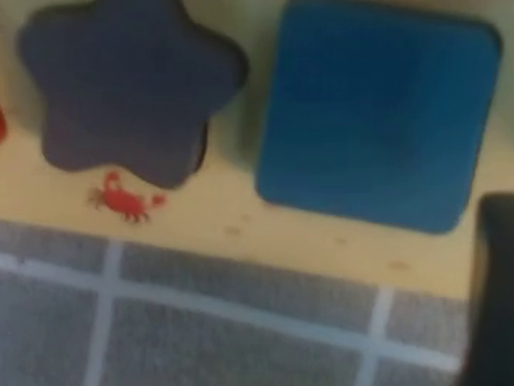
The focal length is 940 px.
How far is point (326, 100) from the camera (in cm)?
14.1
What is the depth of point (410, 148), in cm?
14.3
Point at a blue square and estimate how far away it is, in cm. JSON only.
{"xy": [382, 89], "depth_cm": 14.1}
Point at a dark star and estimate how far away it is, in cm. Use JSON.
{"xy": [133, 80], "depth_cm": 14.3}
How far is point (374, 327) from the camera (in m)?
0.166
